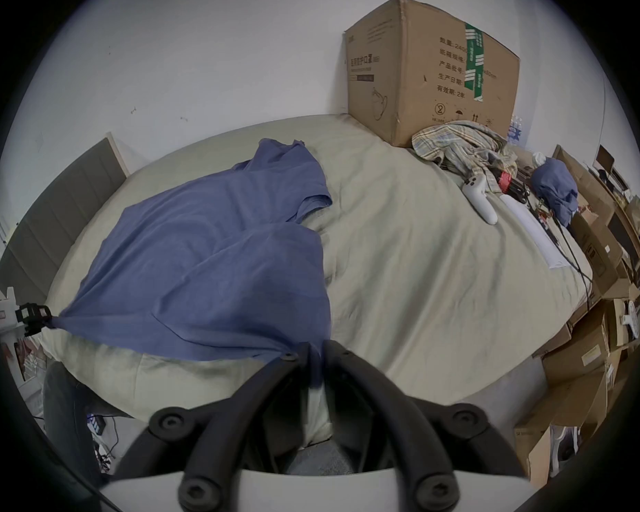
> Please tell me the depth of the point at x=434, y=323 as seen from the camera.
17.6 cm
> Who is nearer to the camera, the point at x=407, y=353 or the point at x=158, y=226?
the point at x=407, y=353
> Give me the range from the camera to the point at x=308, y=162.
40.4 cm
> How far into the scene is the point at x=167, y=288, counting from the camera?
21.6 cm
> For the log: distance between the point at x=450, y=180 and the point at x=407, y=353?
40.0 cm
> Say which is more distant from the camera: the point at x=393, y=261 or the point at x=450, y=180.
the point at x=450, y=180
